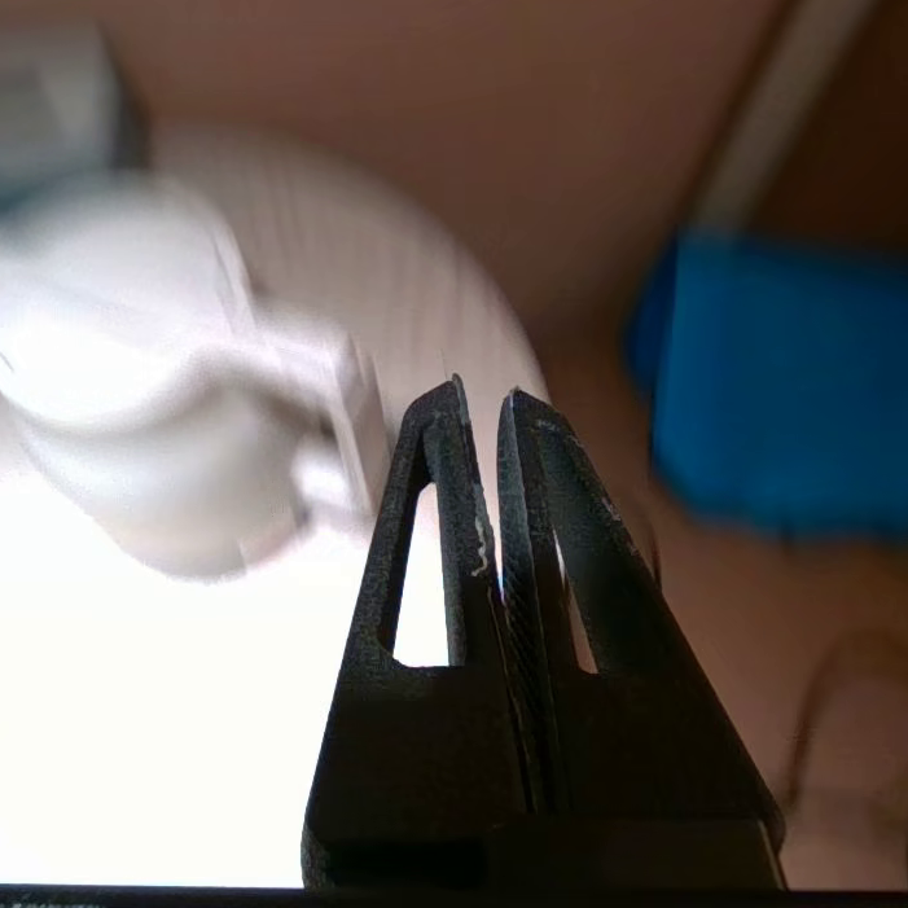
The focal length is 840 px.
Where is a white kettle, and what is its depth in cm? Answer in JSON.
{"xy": [196, 404], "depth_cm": 33.0}
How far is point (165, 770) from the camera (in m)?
0.440
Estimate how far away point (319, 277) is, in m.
0.579
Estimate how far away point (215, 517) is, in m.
0.396
